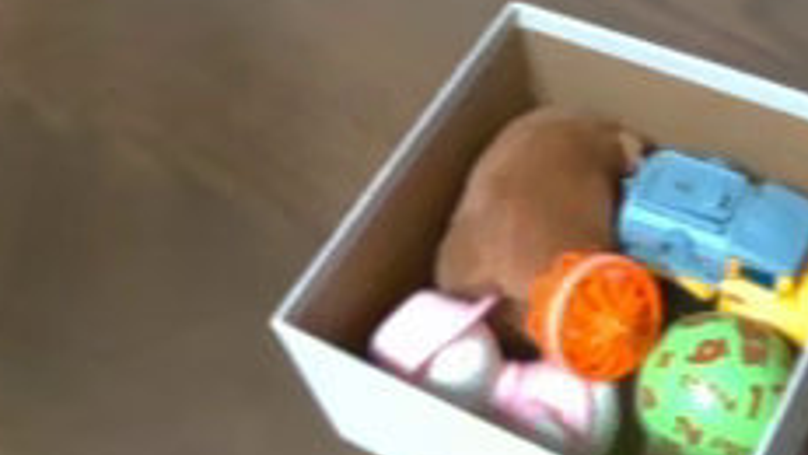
How wide does the hand have to open to take the orange ribbed wheel near 599,302?
[1] 9.0 centimeters
[2] 5.3 centimeters
[3] 15.1 centimeters
[2] 5.3 centimeters
